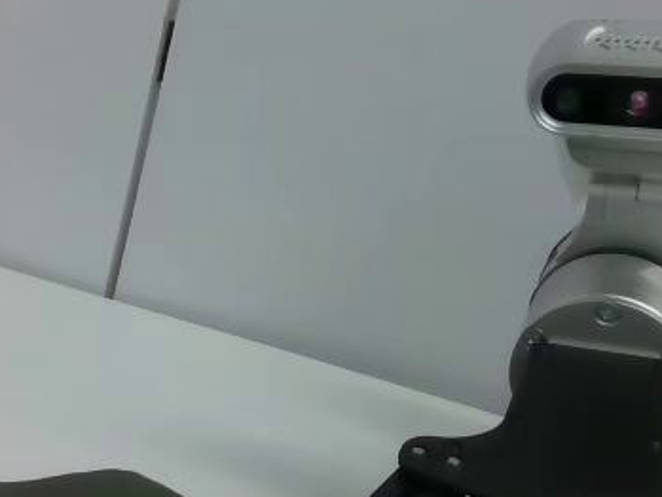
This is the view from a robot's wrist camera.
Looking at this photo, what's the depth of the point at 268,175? 79.2 cm.
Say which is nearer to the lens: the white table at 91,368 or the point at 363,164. The white table at 91,368.
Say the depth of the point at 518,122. 77.0 cm.
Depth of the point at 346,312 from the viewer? 80.7 cm.
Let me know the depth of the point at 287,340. 81.5 cm.
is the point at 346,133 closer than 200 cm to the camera Yes.
